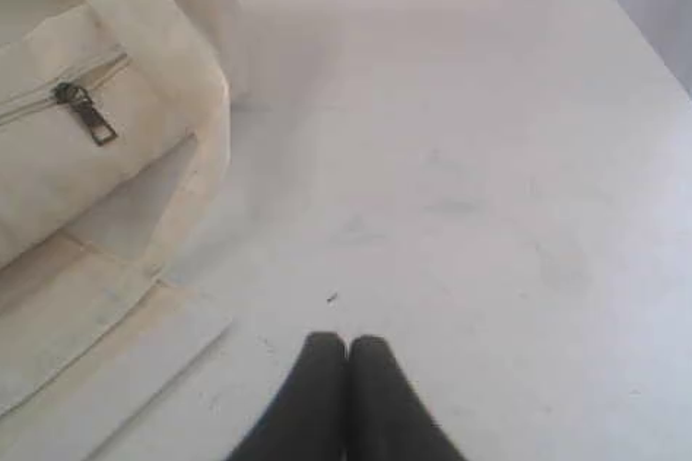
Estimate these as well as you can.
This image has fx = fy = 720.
- offset to the zipper located at 67,89, gripper frame: 12.7 cm to the left, 0.2 cm up, 23.3 cm forward
